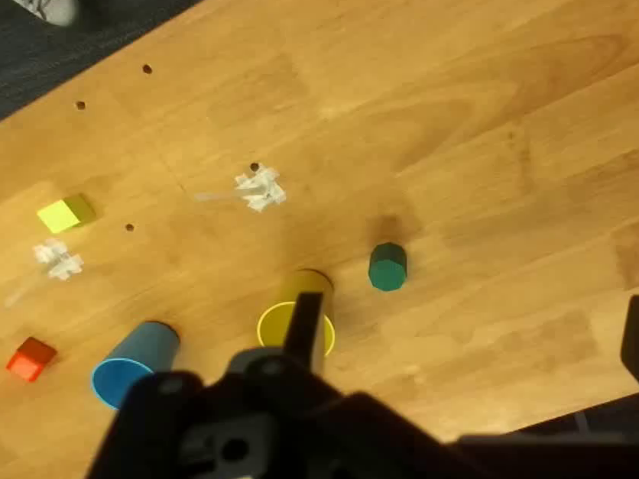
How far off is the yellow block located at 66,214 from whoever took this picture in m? 0.593 m.
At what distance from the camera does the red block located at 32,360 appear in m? 0.695 m.
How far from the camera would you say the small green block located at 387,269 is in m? 0.559 m.
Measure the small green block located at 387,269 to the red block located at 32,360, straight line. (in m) 0.444 m.
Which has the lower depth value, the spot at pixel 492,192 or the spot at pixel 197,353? The spot at pixel 492,192.
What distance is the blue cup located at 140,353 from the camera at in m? 0.615 m.
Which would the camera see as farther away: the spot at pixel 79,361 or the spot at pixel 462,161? The spot at pixel 79,361.
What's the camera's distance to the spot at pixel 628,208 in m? 0.537 m.
